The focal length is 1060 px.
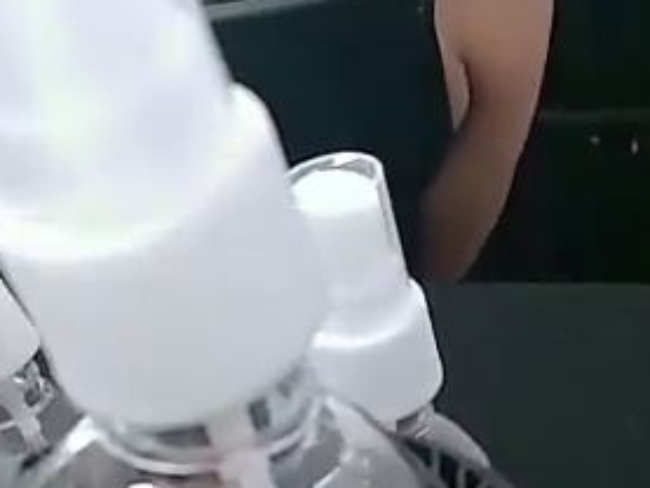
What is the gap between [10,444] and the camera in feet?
0.712

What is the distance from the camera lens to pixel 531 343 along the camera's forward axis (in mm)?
402

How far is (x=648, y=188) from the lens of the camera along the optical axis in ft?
6.143

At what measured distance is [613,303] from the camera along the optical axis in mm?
421

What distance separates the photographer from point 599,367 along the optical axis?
38.3 centimetres

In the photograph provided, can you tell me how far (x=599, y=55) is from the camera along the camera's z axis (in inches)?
74.61

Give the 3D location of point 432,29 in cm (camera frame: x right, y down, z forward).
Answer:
(6.3, -12.6, 63.1)

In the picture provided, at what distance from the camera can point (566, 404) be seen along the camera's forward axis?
36.5 centimetres

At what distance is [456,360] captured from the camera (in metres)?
0.398

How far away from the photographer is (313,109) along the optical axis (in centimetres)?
63.4
